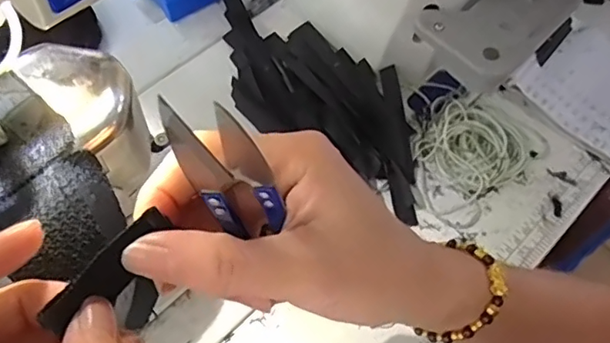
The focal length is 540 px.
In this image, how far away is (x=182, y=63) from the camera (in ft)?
1.440

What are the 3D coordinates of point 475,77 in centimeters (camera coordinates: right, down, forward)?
(11.0, -6.1, 35.1)

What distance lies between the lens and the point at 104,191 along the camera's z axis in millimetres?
211

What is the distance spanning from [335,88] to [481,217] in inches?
5.71

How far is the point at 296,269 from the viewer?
0.573 ft

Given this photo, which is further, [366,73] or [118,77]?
[366,73]

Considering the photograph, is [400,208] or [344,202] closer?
[344,202]

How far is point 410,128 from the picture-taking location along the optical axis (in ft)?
1.395

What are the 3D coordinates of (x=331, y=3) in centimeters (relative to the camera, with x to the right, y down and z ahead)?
(2.0, -12.7, 41.1)

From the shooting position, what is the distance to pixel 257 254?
0.170 meters

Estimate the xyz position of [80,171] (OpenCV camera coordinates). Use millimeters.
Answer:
(-84, 0, 204)

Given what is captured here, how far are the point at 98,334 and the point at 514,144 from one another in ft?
1.158

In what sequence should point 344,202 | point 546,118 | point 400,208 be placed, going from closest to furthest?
point 344,202, point 400,208, point 546,118

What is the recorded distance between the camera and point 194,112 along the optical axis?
16.36 inches

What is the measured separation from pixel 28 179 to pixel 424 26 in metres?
0.261

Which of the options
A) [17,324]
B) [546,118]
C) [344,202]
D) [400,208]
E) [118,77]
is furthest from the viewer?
[546,118]

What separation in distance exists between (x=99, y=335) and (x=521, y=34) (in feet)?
1.035

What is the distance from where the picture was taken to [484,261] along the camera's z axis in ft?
0.800

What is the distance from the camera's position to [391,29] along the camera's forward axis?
0.395m

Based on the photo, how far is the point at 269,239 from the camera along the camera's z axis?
17.6 centimetres

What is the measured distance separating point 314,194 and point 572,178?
30.5 cm

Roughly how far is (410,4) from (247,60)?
132 millimetres

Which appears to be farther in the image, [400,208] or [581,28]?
[581,28]
